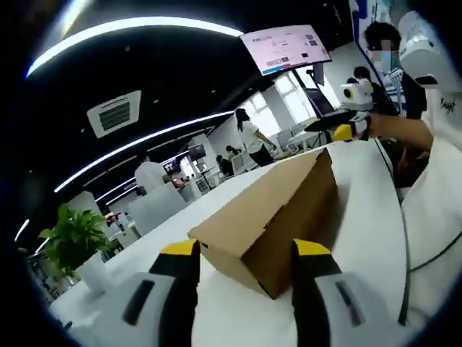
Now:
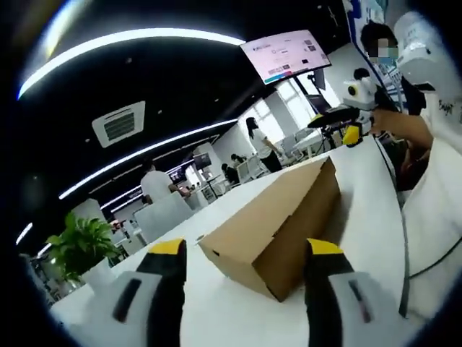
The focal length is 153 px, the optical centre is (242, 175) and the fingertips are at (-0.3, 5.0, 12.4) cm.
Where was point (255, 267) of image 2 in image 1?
[245, 261]
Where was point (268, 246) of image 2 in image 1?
[259, 239]
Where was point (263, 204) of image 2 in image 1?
[255, 194]
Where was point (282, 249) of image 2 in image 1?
[275, 242]
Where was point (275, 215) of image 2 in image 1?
[267, 206]
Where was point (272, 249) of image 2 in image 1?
[263, 241]
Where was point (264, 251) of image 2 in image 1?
[255, 244]
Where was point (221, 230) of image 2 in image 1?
[211, 221]
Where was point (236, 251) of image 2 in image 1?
[226, 243]
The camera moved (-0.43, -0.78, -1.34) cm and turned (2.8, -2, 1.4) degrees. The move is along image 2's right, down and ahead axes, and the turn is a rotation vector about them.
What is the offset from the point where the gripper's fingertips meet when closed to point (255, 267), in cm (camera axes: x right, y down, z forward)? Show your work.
In image 1: (245, 261)
Lens distortion: too large to triangulate
Depth ≈ 13.5 cm
Right of the camera ≈ 1.4 cm
Down from the camera ≈ 9.3 cm
Offset = (right, down, depth) - fingertips = (1.4, 9.3, 13.5) - (-0.3, 5.0, 12.4) = (1.7, 4.3, 1.1) cm
Between the fingers? no
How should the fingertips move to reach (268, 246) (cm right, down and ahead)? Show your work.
In image 1: (259, 239)
Lens distortion: small
Corrected for the turn = (259, 239) rotated by (-2.8, 2, -1.4) degrees = (267, 248)
Disparity in y = 248 - 246 = 2 px, too small to triangulate
Depth ≈ 15.0 cm
Right of the camera ≈ 2.9 cm
Down from the camera ≈ 7.6 cm
Offset = (right, down, depth) - fingertips = (2.9, 7.6, 15.0) - (-0.3, 5.0, 12.4) = (3.2, 2.6, 2.6) cm
Between the fingers? no
